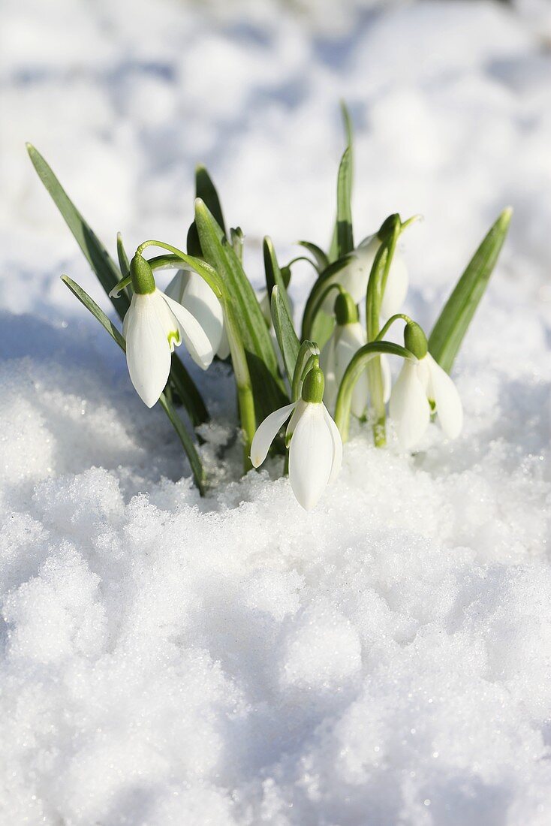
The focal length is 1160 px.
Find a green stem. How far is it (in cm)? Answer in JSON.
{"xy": [232, 342], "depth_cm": 23.3}
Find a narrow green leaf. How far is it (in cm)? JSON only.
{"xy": [245, 314], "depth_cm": 23.8}
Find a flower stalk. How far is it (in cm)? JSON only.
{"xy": [375, 324], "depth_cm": 24.5}
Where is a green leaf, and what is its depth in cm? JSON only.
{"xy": [112, 278], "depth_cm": 24.8}
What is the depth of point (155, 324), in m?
0.21
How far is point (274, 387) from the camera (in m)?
0.25
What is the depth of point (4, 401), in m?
0.26
